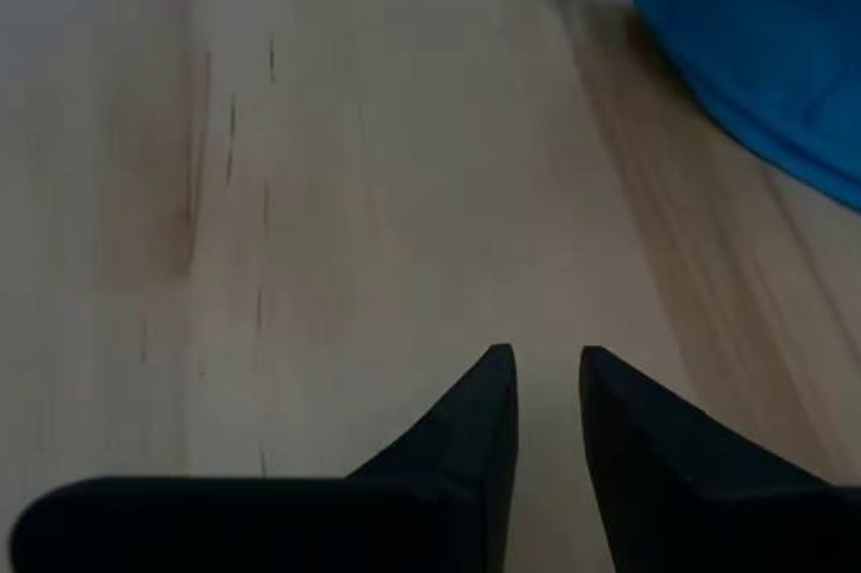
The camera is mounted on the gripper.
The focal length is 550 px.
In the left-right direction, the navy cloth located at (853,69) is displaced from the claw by 10.0 centimeters right.
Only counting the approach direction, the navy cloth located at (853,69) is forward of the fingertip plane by 8.4 centimeters.
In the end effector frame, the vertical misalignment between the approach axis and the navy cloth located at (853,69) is 5.7 centimeters up.
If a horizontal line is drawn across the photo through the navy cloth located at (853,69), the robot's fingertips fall below it.
